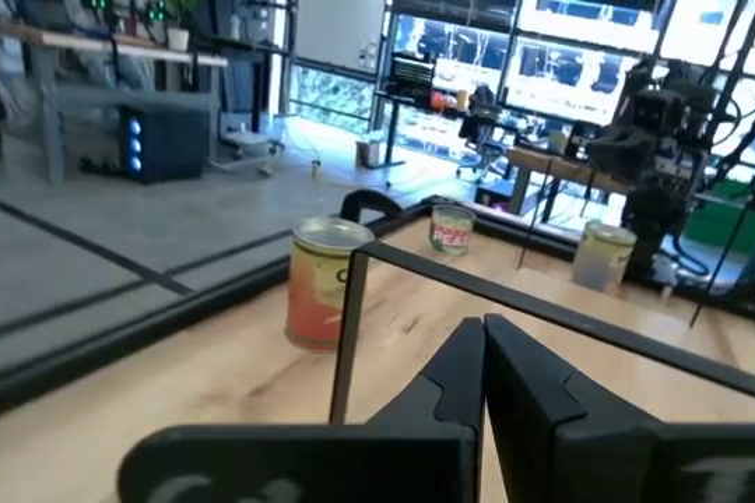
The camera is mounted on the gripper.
The distance between the lens and the can near 327,238 is 38.8 cm.
Lining my fingers up with the can near 327,238 takes a sideways move of 10.7 cm to the left.
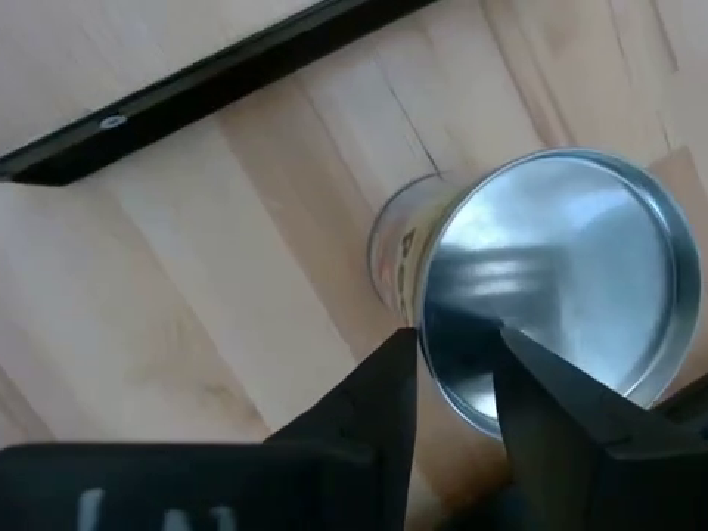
The distance between the lens and the can near 547,250 is 10.6 cm.
Lining my fingers up with the can near 547,250 takes a sideways move of 2.0 cm to the right.
